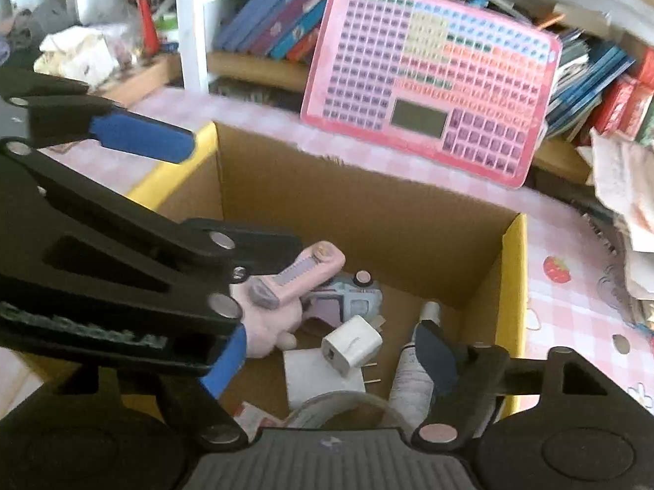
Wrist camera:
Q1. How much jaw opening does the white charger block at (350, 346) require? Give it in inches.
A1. 1.4in

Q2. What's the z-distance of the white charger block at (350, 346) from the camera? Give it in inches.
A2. 8.5in

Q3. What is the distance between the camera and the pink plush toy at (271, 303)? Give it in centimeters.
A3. 22.5cm

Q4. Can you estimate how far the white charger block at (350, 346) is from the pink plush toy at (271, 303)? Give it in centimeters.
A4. 5.6cm

